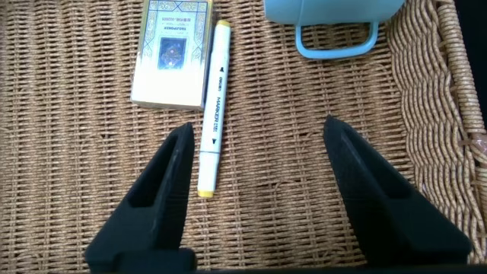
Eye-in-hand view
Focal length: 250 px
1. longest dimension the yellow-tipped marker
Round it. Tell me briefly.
Somewhere around 6 in.
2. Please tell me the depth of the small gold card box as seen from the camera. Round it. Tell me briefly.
About 8 in.
